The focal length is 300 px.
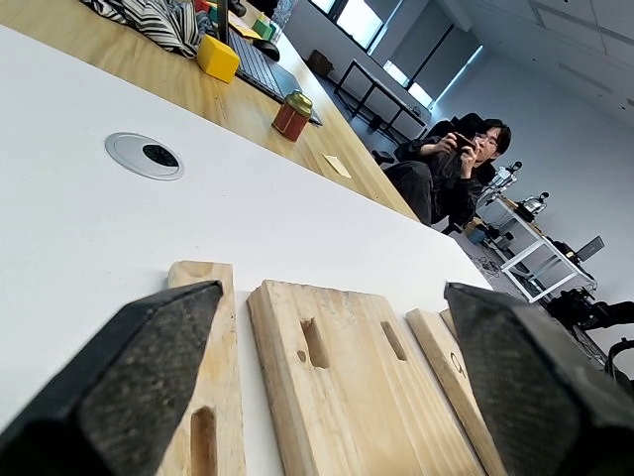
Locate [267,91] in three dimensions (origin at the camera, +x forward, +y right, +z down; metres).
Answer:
(0.645, -0.126, -0.365)

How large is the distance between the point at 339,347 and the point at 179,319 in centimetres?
15.4

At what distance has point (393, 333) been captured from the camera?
264 mm

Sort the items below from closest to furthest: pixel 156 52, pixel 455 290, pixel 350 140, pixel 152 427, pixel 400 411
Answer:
pixel 152 427 < pixel 455 290 < pixel 400 411 < pixel 156 52 < pixel 350 140

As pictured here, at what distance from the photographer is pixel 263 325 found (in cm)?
20.1

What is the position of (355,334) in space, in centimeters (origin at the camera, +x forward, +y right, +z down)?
(23.2, 2.2, 5.7)

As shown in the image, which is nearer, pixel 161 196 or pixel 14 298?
pixel 14 298

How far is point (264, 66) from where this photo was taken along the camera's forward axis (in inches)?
29.13

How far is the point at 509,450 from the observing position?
2.52 inches

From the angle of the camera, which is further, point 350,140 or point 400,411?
point 350,140

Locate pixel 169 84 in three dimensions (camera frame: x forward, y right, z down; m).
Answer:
(0.405, -0.211, -0.238)

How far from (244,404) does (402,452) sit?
101 millimetres

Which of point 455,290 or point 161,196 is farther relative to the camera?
point 161,196

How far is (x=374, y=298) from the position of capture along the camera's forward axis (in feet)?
0.931

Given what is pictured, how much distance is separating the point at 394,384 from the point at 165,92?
43.4 centimetres

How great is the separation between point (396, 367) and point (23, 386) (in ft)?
0.717

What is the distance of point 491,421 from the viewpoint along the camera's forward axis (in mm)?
70

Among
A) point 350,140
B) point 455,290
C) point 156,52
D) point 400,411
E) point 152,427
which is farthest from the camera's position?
point 350,140

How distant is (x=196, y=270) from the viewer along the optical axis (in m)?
0.188

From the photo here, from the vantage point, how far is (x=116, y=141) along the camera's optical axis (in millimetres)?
255

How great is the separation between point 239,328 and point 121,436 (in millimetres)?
158

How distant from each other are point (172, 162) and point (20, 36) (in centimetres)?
17.3

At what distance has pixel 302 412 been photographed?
0.526 ft
